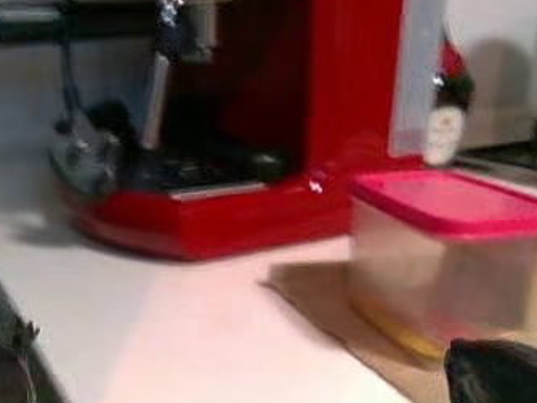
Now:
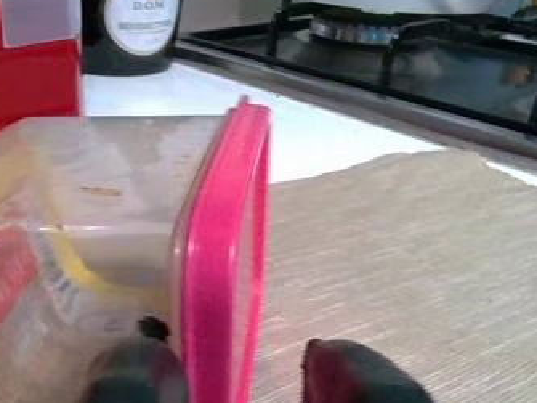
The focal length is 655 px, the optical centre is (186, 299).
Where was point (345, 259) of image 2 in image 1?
out of view
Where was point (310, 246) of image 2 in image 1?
out of view
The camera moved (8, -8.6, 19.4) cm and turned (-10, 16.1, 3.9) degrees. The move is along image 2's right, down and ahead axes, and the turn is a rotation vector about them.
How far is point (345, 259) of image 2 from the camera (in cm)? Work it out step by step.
Same point in image 1: out of view, so can't triangulate
Depth by eye ≈ 23.7 cm
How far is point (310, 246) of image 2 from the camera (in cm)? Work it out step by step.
Same point in image 1: out of view, so can't triangulate
Depth by eye ≈ 24.5 cm
